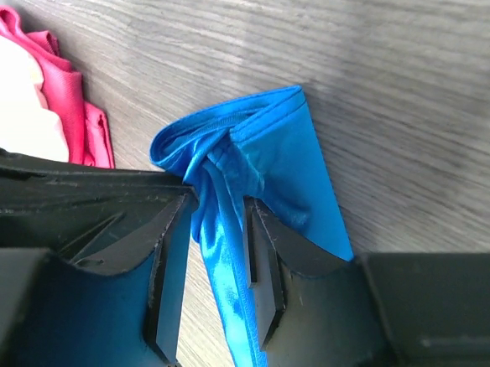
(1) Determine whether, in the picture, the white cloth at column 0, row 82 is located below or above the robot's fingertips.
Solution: In the picture, the white cloth at column 0, row 82 is above the robot's fingertips.
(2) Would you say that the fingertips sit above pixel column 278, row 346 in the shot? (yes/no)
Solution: Yes.
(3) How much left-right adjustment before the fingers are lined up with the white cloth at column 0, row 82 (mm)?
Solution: It comes to 199mm left.
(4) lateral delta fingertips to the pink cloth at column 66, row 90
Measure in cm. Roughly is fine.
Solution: That's 12cm left.
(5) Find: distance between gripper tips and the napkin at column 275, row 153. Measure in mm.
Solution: Around 39mm, I'd say.
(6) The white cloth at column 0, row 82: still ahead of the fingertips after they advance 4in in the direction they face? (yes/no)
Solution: Yes
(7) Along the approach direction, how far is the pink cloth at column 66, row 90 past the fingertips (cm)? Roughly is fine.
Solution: 13cm.
